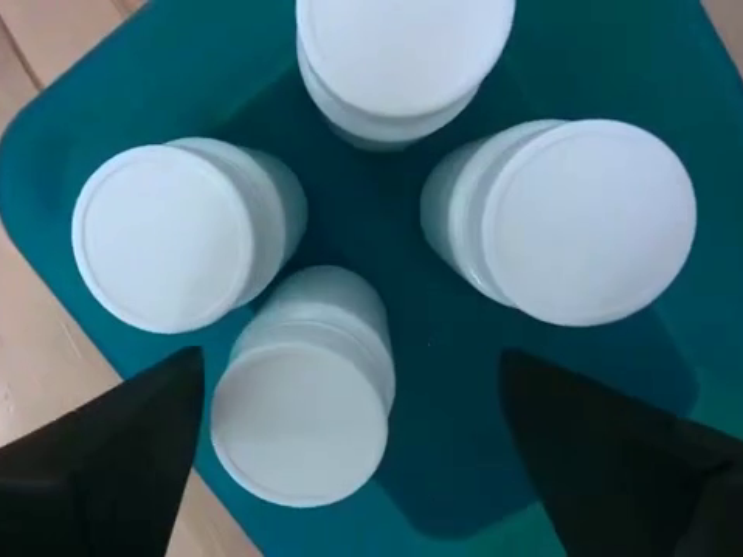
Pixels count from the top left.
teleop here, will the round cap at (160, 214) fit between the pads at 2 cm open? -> no
